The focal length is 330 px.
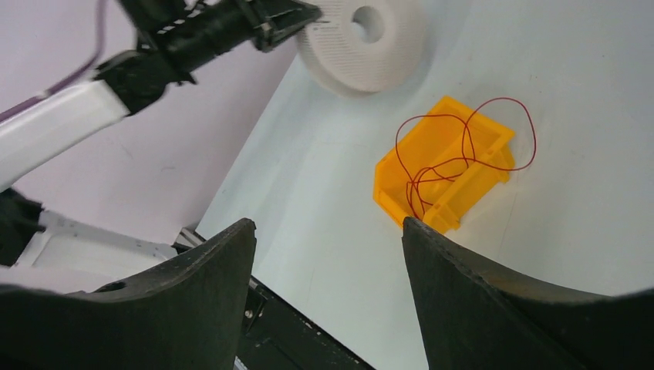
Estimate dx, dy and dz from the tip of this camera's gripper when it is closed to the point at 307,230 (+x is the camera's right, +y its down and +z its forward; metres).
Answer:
(-0.041, 0.063, 0.458)

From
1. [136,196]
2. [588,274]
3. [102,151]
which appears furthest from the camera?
[136,196]

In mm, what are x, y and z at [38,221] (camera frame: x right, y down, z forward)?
(-361, 44, 406)

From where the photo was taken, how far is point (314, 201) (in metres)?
0.630

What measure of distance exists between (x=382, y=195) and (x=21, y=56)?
69.3 cm

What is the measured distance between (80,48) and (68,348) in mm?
813

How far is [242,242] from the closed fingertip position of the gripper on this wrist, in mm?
41

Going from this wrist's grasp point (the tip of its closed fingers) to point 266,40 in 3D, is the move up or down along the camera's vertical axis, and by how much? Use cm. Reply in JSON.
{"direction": "up", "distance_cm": 21.1}

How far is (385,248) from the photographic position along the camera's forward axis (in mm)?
498

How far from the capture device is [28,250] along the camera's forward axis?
15.53 inches

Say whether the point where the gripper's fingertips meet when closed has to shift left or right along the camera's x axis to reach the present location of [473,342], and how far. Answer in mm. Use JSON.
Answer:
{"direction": "right", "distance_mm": 34}

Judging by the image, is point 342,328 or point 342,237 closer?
point 342,328

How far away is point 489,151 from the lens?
0.384m

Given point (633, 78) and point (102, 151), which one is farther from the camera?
point (102, 151)

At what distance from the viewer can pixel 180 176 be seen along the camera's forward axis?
846mm

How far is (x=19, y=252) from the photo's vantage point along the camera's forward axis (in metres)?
0.384

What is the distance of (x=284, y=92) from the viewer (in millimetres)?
868

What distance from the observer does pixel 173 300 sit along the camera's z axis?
7.1 cm

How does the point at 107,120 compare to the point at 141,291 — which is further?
the point at 107,120

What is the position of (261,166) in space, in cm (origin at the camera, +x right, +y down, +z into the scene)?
(-16.2, -4.6, 78.3)

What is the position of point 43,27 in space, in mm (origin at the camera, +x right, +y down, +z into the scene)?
(-530, -295, 609)

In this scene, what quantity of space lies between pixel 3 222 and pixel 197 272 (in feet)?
1.408

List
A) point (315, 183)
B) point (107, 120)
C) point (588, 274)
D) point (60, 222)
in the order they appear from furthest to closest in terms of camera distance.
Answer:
point (315, 183) → point (60, 222) → point (107, 120) → point (588, 274)

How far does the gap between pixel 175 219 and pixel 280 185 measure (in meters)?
0.343

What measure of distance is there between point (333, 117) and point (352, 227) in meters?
0.263

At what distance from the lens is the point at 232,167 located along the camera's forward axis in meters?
0.866

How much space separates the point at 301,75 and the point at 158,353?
2.789 feet
